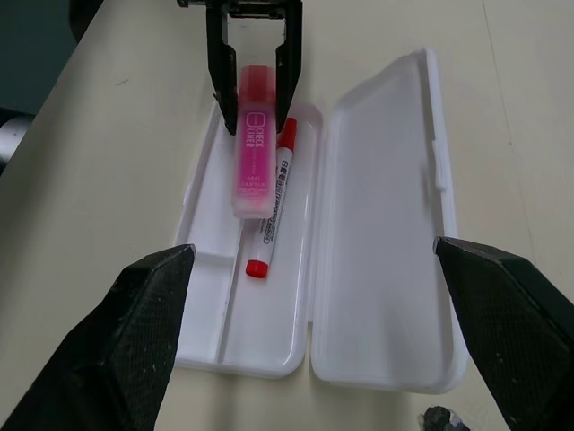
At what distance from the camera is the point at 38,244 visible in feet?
0.74

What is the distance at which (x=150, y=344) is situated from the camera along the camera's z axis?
70mm

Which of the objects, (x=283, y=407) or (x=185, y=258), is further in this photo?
(x=283, y=407)

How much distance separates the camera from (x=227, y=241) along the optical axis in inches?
9.79

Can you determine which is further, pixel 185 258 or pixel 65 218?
pixel 65 218

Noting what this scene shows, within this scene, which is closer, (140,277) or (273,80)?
(140,277)

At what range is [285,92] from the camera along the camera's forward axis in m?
0.22

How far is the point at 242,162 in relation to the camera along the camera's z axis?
8.76 inches

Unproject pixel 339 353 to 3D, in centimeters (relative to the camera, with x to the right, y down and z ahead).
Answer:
(3.4, 8.3, 21.0)

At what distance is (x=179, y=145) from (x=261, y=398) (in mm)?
190

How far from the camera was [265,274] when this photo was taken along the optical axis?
238 mm

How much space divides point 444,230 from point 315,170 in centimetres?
15.0

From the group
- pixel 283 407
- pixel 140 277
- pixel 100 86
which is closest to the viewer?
pixel 140 277

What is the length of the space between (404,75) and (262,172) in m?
0.10

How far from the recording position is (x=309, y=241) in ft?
0.85

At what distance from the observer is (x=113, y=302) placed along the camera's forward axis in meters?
0.07

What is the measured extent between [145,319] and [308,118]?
0.27m

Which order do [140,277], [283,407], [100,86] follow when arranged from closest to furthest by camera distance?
[140,277]
[283,407]
[100,86]

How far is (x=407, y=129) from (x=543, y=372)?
0.512ft

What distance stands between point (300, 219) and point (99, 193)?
0.15 metres

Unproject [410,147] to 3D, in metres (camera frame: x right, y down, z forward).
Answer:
(0.069, -0.036, 0.190)

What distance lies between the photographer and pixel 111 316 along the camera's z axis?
0.06 m

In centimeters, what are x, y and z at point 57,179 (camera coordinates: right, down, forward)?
(-16.0, -2.5, 24.8)
